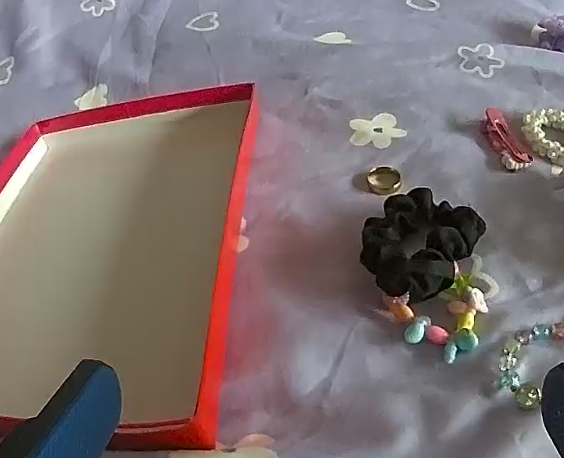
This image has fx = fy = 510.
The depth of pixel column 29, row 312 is 28.1 cm.
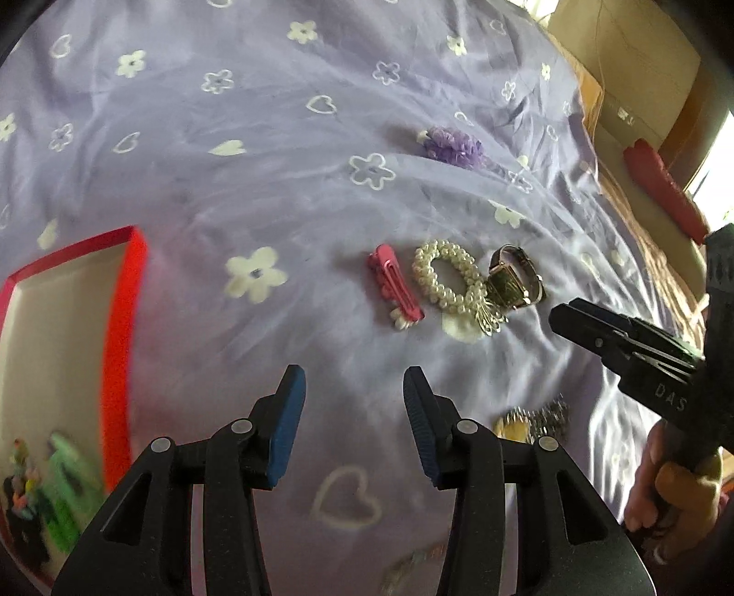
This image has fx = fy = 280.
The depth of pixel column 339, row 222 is 21.2 cm.
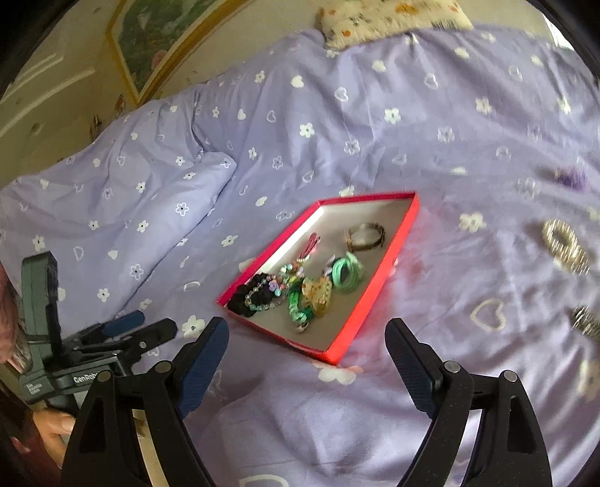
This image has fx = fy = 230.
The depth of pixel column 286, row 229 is 41.7 cm.
